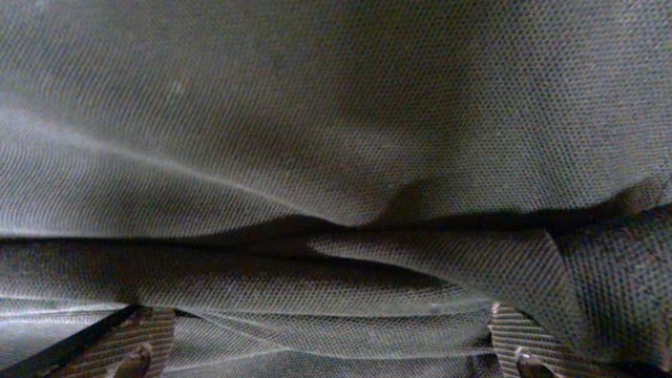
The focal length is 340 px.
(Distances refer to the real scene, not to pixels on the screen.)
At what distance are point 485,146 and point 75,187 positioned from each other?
0.324 feet

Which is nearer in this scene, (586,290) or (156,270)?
(586,290)

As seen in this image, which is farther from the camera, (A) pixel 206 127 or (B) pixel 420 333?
(B) pixel 420 333

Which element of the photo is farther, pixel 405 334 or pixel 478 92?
pixel 405 334

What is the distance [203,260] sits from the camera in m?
0.087

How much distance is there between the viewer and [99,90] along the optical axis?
71 mm

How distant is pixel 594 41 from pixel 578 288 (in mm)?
47

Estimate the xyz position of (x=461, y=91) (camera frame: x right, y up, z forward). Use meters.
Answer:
(0.025, 0.019, 0.067)

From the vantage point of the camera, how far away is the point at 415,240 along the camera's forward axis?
0.262 feet

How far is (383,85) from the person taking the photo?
0.067 metres

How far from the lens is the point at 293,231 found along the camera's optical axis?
8.7 cm

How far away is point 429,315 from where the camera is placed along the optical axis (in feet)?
0.292

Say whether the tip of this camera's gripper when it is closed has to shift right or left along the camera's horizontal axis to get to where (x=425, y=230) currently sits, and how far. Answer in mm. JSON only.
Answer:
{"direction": "right", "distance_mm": 22}

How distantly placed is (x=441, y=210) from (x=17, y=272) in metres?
0.111

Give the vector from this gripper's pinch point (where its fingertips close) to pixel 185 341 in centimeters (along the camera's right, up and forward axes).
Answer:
(-4.5, -1.2, 0.9)

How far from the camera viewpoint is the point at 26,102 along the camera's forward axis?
0.074m

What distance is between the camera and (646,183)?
7.2 cm

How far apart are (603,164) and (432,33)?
0.149 feet

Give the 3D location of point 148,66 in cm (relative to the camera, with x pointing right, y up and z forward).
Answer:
(-3.8, 2.5, 6.9)

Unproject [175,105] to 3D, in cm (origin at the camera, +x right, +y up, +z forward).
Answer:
(-3.3, 1.7, 7.1)

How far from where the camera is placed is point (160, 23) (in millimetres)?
65

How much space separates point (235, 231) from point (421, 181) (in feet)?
0.158

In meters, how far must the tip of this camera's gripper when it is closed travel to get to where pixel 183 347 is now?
0.049
